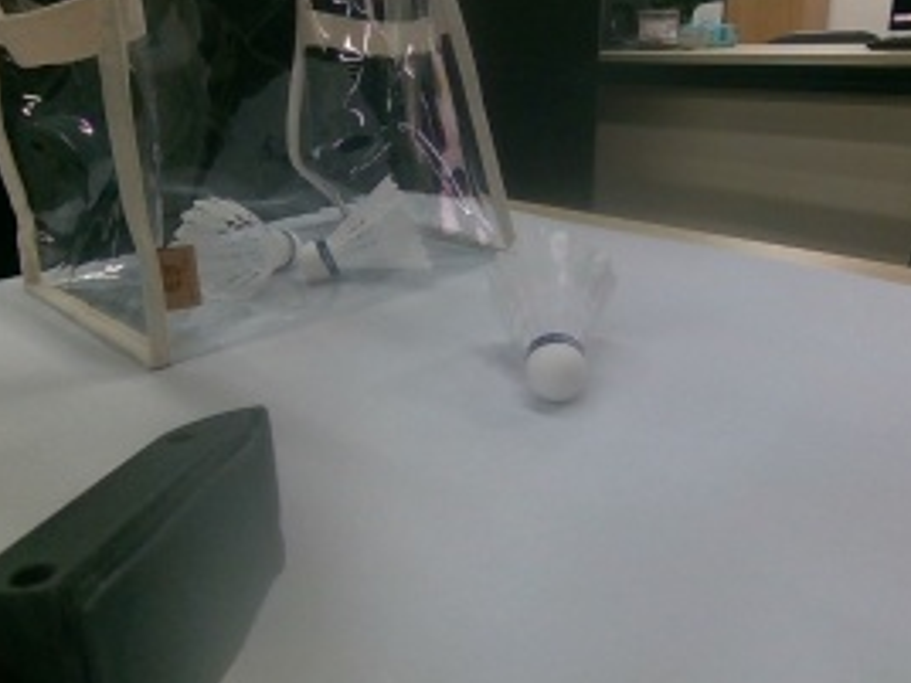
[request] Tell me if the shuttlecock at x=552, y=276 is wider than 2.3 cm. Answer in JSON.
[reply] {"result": true}
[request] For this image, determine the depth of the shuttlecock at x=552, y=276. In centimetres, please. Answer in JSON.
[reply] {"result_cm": 33.2}
